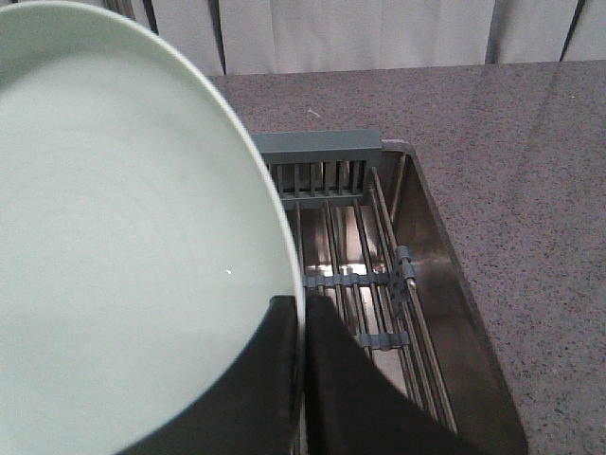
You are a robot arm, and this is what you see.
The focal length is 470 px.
How far into the scene is the surface at (29, 396), counting from the camera? Reply in plain English.
Answer: The camera is separated from the surface at (29, 396) by 166 mm.
I'd like to know how much farther the surface at (223, 40) is than the surface at (294, 297) from where the camera is. Reply in plain English.
Answer: How much farther the surface at (223, 40) is than the surface at (294, 297) from the camera: 514 mm.
How far off is the surface at (156, 362) from the surface at (590, 309)? Reply in plain English.
Answer: A straight line from the surface at (590, 309) to the surface at (156, 362) would be 342 mm long.
So how far away from us is the surface at (255, 42) in this picture? Reply in plain English.
Answer: From the viewpoint of this photo, the surface at (255, 42) is 633 mm away.
how far is it the surface at (223, 40) to the surface at (29, 396)
Reply in plain English.
Answer: As the crow flies, the surface at (223, 40) to the surface at (29, 396) is 551 mm.
